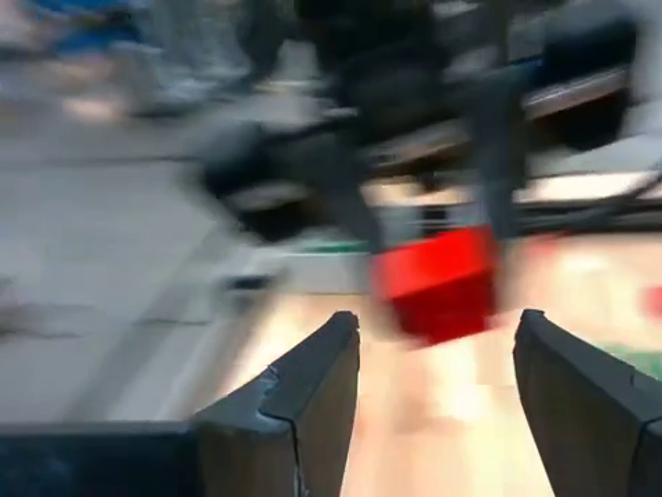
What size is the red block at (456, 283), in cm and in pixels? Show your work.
Real span ≈ 3.2 cm
Opposite edges: (391, 302), (492, 274)
Apparent span = √((492 − 391)² + (302 − 274)²) = 105 px
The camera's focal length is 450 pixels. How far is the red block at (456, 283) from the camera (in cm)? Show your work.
Depth = focal length × real span / apparent span = 450 × 3.2 / 105 = 13.7 cm
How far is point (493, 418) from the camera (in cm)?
47.3
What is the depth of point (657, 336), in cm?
52.4
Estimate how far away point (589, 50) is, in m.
0.158
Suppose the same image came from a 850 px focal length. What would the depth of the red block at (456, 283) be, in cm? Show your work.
Depth = focal length × real span / apparent span = 850 × 3.2 / 105 = 25.9 cm
